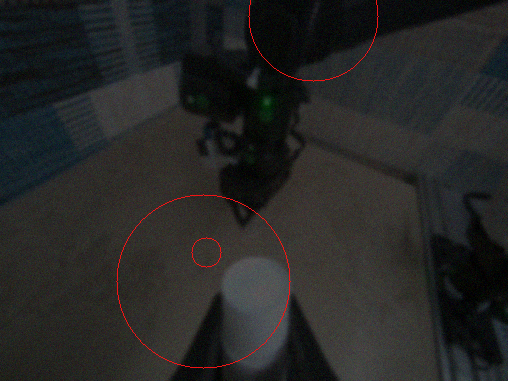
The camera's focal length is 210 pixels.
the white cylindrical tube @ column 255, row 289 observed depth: 3 in
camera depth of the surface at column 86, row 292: 12 in
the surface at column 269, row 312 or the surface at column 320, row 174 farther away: the surface at column 320, row 174
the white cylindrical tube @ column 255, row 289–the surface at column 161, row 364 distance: 11 in
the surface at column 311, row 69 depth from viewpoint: 22 in
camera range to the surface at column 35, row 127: 16 in
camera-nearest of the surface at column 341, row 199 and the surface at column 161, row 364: the surface at column 161, row 364
